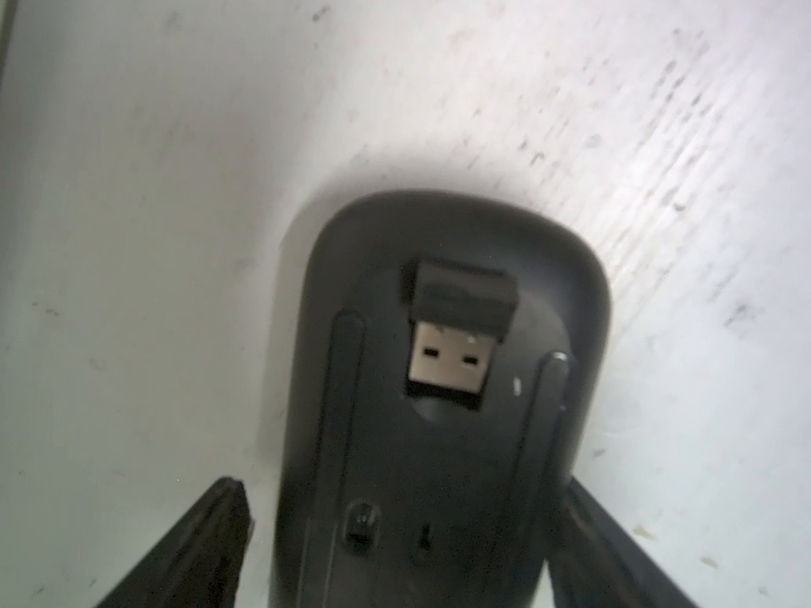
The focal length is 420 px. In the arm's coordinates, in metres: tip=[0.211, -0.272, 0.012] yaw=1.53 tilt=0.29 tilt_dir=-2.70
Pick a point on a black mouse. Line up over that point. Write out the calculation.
Black mouse: pixel (443, 472)
Going straight down, the gripper lands at: (396, 495)
Gap right in the image ≈ 0.011 m
Gap up in the image ≈ 0.020 m
Image right, in the arm's axes = (cos(yaw), sin(yaw)) = (cos(1.53), sin(1.53)) = (0.041, 0.999)
Image up, in the arm's axes = (-sin(yaw), cos(yaw)) = (-0.999, 0.041)
Move = gap right × image right + gap up × image up = 0.011 × (0.041, 0.999) + 0.020 × (-0.999, 0.041) = (-0.020, 0.012) m
Target = tip + move = (0.211, -0.272) + (-0.020, 0.012) = (0.191, -0.260) m
Distance to move = √((-0.020)² + 0.012²) = 0.023 m
Already lined up (within 0.02 m)? 0.023 ≥ 0.02, so no
